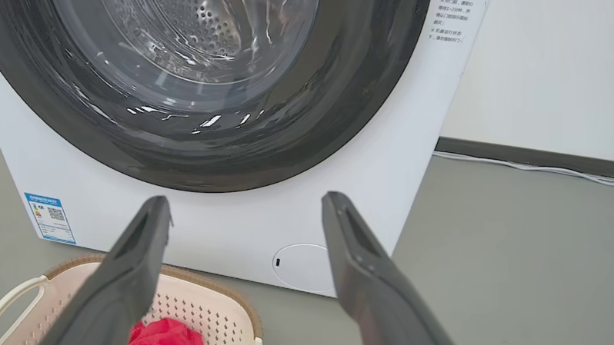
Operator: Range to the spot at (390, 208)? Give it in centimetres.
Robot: 52.1cm.
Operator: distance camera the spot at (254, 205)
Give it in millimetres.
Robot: 535mm.
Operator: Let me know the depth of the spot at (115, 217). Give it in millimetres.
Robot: 578mm.
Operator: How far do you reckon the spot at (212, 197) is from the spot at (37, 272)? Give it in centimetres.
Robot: 38.2cm.
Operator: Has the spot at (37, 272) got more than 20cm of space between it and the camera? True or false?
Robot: True.
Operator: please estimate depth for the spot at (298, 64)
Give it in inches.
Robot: 15.9in.
